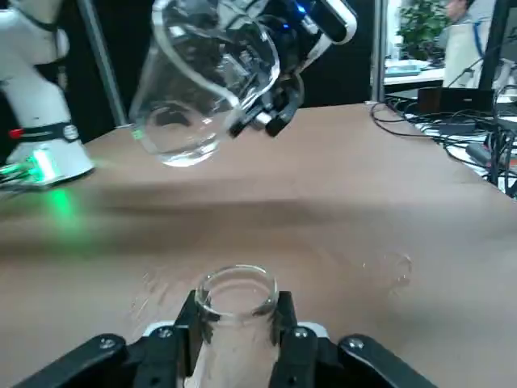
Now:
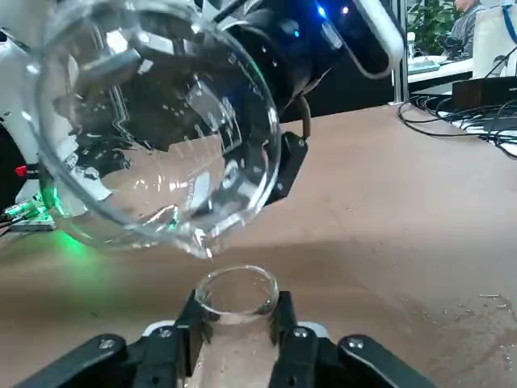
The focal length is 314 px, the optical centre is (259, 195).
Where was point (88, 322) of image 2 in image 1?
[80, 263]
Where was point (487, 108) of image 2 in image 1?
[444, 114]
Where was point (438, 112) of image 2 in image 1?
[405, 114]
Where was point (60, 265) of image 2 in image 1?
[52, 220]
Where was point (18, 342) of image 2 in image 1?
[20, 274]
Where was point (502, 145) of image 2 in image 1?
[448, 147]
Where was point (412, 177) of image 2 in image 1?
[368, 167]
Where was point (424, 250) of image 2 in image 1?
[361, 223]
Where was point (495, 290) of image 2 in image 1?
[404, 252]
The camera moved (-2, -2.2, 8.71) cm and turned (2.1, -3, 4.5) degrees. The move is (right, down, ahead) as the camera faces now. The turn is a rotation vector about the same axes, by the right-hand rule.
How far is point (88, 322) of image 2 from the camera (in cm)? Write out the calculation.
Match in image 1: (80, 263)
Lens distortion: small
Without the rotation = (80, 263) rotated by (-2.1, 3, -4.5) degrees = (106, 286)
Shift in y = 286 − 322 = -36 px
Pixels from centre = 286 − 195 = 91 px
Depth = (focal length × move down − pixels from centre × move ahead) ÷ shift = (314 × (-2.2) − 91 × 8.71) ÷ (-36) = (-690.8 − 792.61) ÷ (-36) = -1483.41 ÷ (-36) = 41.2 cm
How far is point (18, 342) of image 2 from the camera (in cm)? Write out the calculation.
Match in image 1: (20, 274)
Lens distortion: small
Without the rotation = (20, 274) rotated by (-2.1, 3, -4.5) degrees = (50, 301)
Shift in y = 301 − 342 = -41 px
Pixels from centre = 301 − 195 = 106 px
Depth = (focal length × move down − pixels from centre × move ahead) ÷ shift = (314 × (-2.2) − 106 × 8.71) ÷ (-41) = (-690.8 − 923.26) ÷ (-41) = -1614.06 ÷ (-41) = 39.4 cm
